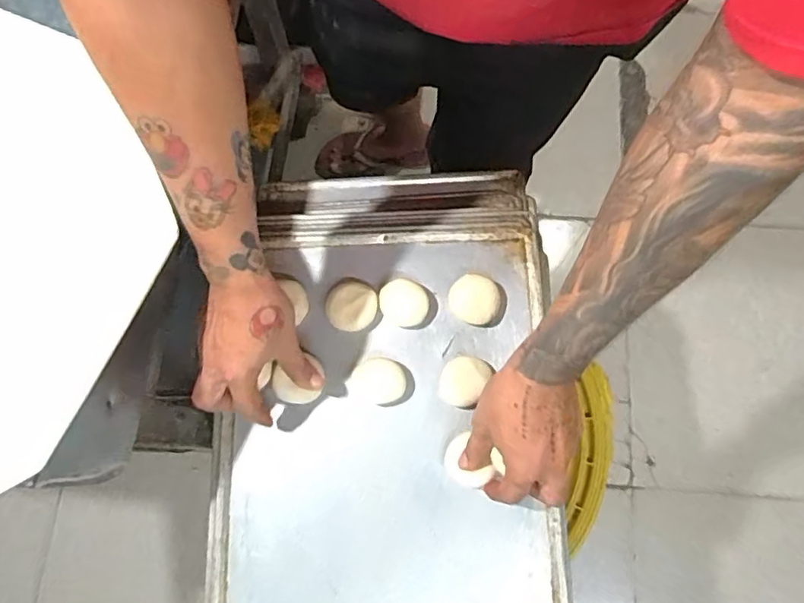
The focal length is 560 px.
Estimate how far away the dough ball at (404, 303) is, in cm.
57.5
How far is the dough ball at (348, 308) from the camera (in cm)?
57.6
